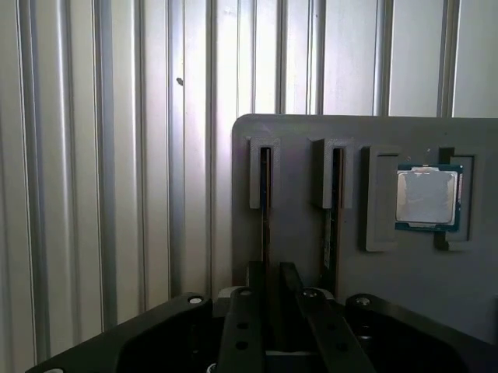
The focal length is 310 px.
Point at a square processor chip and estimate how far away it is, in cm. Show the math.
Pixel: (429, 194)
Edges: (427, 230), (430, 164)
Span in the image = √((430 - 427)² + (230 - 164)²) = 66 px
Physical span ≈ 3.7 cm
Distance from the camera = focal length × physical span / span in the image = 310 × 3.7 / 66 = 17.4 cm
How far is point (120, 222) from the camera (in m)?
0.179
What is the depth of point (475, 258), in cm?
18.1
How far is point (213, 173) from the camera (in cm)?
17.9
